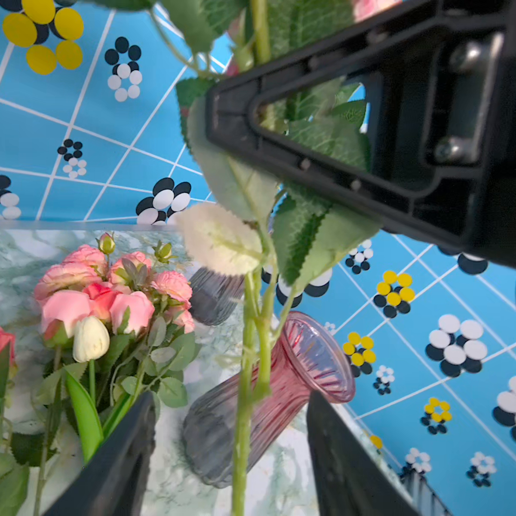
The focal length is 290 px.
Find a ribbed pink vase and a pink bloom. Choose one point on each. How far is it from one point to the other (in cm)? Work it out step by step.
Ribbed pink vase: at (210, 437), depth ≈ 34.3 cm
Pink bloom: at (135, 302), depth ≈ 37.5 cm
Difference in the image plane ≈ 17.5 cm
Depth difference = 37.5 − 34.3 = 3.2 cm
Distance = √(difference in the image plane² + depth difference²) = √(17.5² + 3.2²) = 17.8 cm
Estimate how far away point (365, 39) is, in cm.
7.5
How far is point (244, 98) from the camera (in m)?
0.085
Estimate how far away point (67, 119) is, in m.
0.449
